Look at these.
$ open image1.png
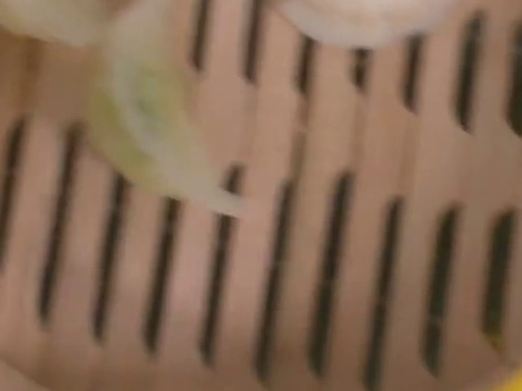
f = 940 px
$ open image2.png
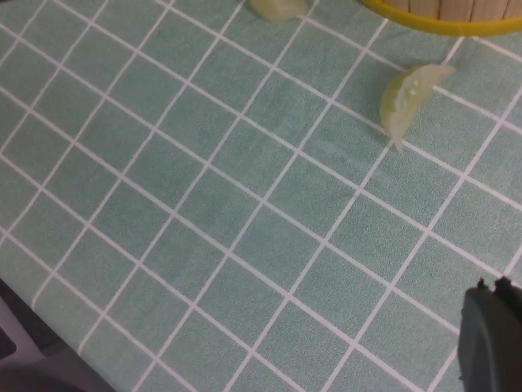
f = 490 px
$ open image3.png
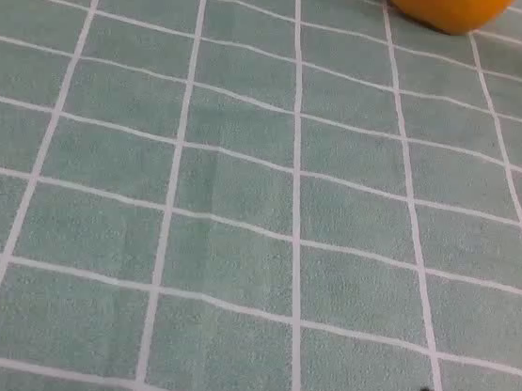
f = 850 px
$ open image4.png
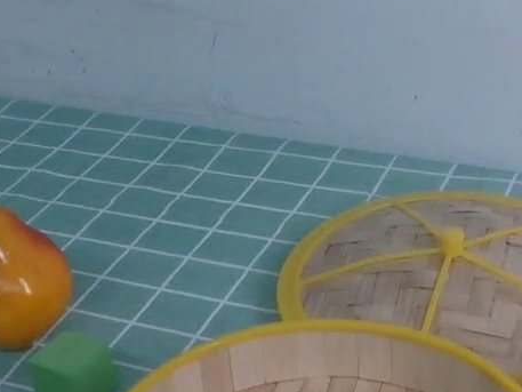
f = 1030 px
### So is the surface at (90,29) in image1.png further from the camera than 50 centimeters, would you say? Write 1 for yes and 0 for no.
0

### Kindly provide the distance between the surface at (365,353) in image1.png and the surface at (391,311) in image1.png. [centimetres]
1.3

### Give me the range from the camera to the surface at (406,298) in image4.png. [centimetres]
62.4

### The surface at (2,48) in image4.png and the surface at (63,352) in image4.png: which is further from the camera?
surface at (2,48) in image4.png

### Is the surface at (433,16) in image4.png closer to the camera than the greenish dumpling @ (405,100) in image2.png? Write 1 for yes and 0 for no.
0

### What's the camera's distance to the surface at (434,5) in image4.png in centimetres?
77.8

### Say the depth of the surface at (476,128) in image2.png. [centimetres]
29.2

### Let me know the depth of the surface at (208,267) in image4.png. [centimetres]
73.1

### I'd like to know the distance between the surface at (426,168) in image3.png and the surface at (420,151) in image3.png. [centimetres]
1.2

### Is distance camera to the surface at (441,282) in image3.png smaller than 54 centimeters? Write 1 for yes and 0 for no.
1

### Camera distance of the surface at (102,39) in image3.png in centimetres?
35.6

